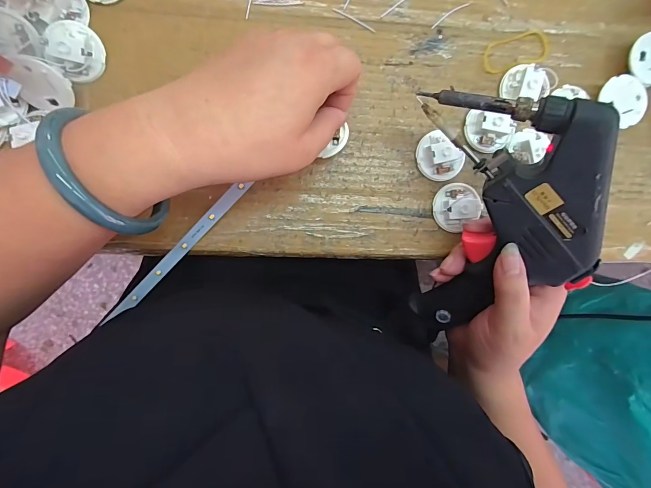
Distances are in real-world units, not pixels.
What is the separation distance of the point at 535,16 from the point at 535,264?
200 mm

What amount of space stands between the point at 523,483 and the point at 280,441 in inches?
5.17

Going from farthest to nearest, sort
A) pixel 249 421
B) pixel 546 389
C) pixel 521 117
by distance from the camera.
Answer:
1. pixel 546 389
2. pixel 521 117
3. pixel 249 421

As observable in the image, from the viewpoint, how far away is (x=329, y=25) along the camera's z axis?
10.15 inches

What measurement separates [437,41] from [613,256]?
232 millimetres

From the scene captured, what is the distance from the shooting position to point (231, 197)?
0.26 metres

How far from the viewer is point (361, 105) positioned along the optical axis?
0.27 meters

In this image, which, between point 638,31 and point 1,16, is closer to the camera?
point 1,16

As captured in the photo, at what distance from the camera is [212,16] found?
0.836 feet

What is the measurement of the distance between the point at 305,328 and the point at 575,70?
0.951 ft

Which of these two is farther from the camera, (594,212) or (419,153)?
(419,153)

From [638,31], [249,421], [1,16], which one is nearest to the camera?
[249,421]

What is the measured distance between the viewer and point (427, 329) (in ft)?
0.93

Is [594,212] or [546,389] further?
[546,389]

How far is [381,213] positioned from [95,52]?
0.23 m

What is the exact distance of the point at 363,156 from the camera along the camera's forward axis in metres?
0.27

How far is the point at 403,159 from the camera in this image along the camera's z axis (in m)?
0.27

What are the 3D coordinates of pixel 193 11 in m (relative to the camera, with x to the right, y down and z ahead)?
(-0.097, -0.171, 0.255)

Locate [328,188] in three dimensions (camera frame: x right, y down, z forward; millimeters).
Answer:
(2, -44, 273)

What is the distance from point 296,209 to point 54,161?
0.497ft

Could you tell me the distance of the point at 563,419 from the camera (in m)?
0.61

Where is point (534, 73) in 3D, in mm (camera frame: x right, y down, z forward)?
(157, -129, 256)

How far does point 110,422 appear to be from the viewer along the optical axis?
0.15 meters
